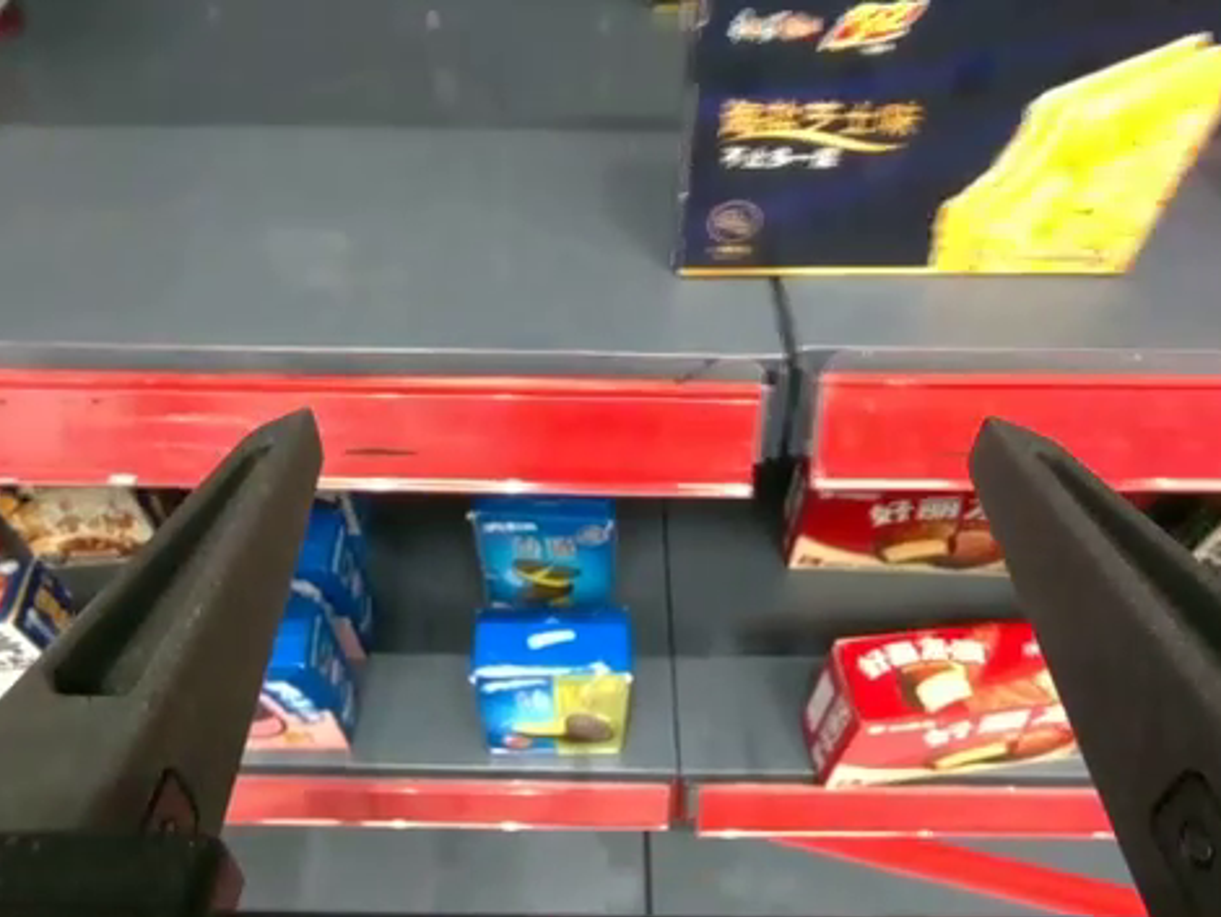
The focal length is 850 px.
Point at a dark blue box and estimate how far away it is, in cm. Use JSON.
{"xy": [959, 131], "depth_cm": 25.0}
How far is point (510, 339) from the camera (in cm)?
27.6
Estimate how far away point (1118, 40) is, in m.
0.23
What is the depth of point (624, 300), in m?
0.29
